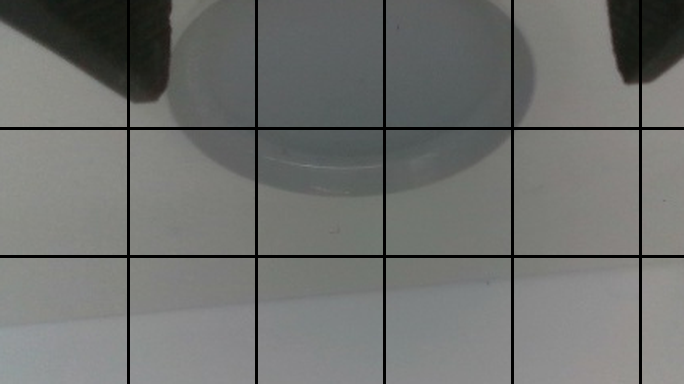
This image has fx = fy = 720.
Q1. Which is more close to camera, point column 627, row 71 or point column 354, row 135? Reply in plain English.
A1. For point column 627, row 71 versus point column 354, row 135, closer to the camera is point column 627, row 71.

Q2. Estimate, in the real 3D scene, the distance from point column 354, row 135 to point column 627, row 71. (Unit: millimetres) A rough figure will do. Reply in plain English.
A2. In the real scene, point column 354, row 135 and point column 627, row 71 are separated by 328mm, point to point.

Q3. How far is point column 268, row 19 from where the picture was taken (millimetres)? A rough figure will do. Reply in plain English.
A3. The distance between the lens and point column 268, row 19 is 348mm.

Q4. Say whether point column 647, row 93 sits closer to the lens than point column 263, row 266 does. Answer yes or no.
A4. Yes

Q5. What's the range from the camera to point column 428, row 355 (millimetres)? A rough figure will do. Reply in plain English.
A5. The picture puts point column 428, row 355 at a depth of 606mm.

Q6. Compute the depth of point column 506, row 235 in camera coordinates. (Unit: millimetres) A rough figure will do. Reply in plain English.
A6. Point column 506, row 235 is at a depth of 562mm.

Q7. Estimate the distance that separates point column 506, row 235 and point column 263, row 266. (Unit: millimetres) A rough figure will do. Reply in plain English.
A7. In the real scene, point column 506, row 235 and point column 263, row 266 are separated by 198mm, point to point.

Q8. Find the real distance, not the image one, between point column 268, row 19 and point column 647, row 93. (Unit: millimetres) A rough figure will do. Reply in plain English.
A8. The actual distance between point column 268, row 19 and point column 647, row 93 is close to 218mm.

